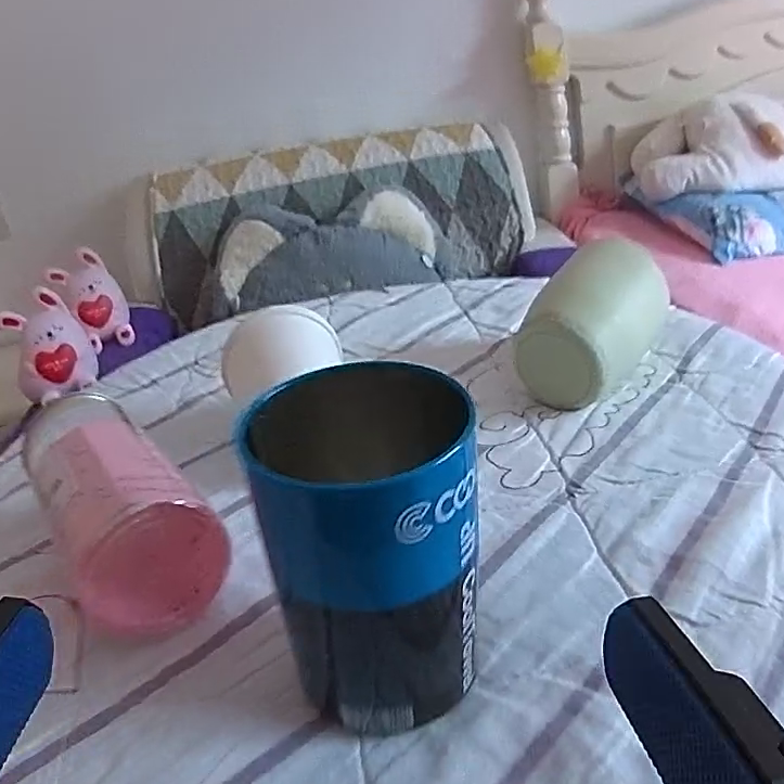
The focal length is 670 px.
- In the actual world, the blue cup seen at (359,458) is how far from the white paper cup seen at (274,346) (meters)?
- 0.163 m
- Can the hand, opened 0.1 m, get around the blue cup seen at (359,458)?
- Yes
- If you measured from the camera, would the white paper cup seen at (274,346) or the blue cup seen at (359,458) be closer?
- The blue cup
